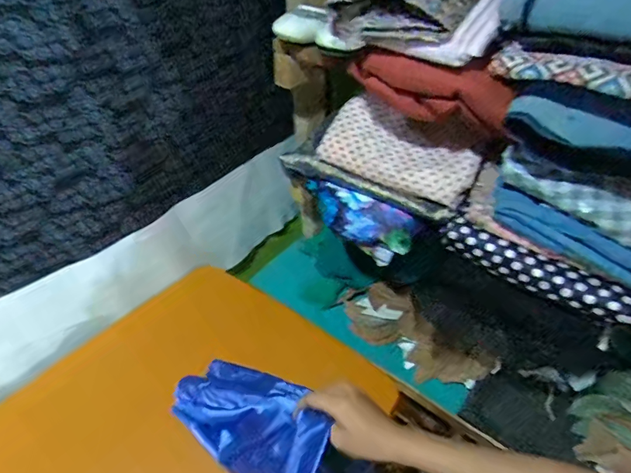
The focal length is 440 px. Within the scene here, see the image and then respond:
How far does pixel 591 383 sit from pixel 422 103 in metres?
0.54

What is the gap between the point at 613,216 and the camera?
465mm

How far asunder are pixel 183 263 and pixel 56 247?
10.40 inches

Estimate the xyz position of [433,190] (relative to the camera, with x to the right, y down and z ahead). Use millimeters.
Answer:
(173, -68, 640)

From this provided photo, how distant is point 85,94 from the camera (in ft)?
1.92

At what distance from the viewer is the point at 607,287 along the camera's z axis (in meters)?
0.52

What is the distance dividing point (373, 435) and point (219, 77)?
611 mm

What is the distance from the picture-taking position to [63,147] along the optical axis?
600mm

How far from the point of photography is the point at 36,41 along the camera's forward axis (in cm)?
51.9

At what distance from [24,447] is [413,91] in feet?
2.79

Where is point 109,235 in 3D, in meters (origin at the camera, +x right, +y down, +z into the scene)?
(-0.333, -0.001, 0.709)

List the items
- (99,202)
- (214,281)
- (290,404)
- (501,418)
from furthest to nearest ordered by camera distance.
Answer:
(214,281) > (501,418) > (99,202) > (290,404)

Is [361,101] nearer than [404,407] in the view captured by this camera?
Yes

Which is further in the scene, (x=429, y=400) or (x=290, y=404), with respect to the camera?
(x=429, y=400)

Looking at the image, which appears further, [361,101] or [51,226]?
[361,101]

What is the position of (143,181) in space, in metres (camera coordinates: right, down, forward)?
(-0.283, -0.090, 0.721)

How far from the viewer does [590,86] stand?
1.444ft

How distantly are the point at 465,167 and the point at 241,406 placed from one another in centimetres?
46.4

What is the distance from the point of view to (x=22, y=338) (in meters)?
0.71

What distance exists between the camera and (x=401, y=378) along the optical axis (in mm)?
803

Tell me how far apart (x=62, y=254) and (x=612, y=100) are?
73.9 cm

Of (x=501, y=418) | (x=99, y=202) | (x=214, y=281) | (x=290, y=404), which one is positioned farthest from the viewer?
(x=214, y=281)

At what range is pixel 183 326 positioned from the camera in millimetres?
912
